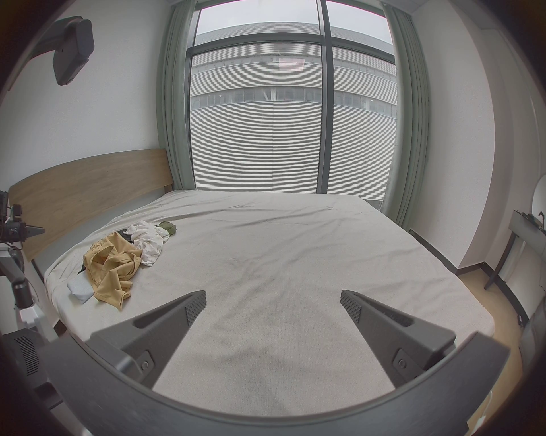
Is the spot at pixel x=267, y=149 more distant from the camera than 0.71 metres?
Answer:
yes
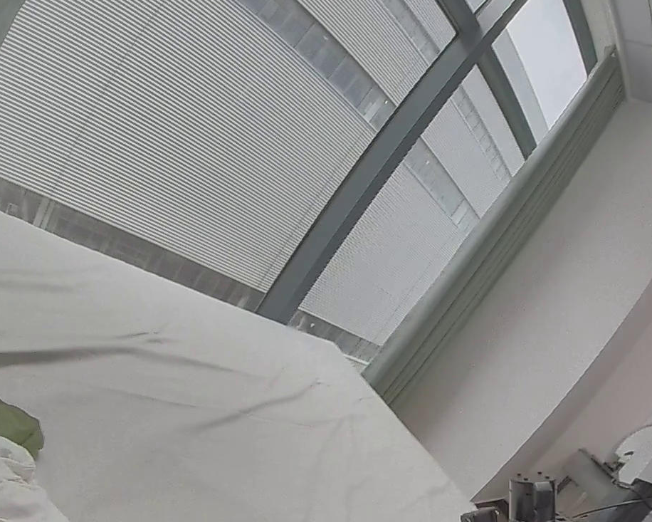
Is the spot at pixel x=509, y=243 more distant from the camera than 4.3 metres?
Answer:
no
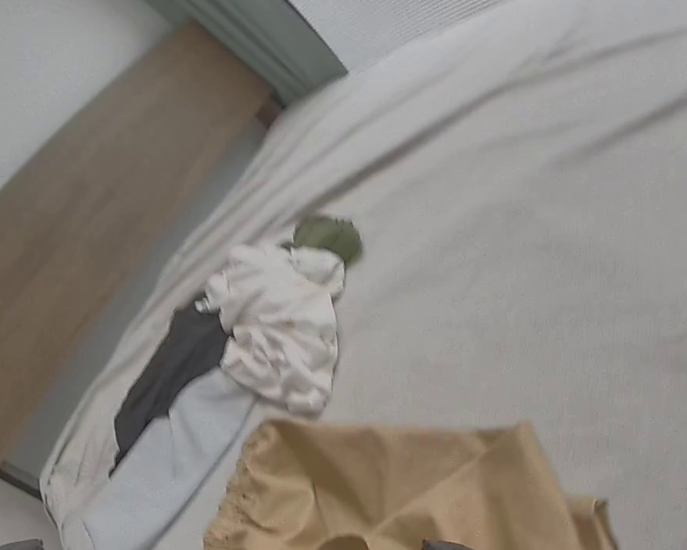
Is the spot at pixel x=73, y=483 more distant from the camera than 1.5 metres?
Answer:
no
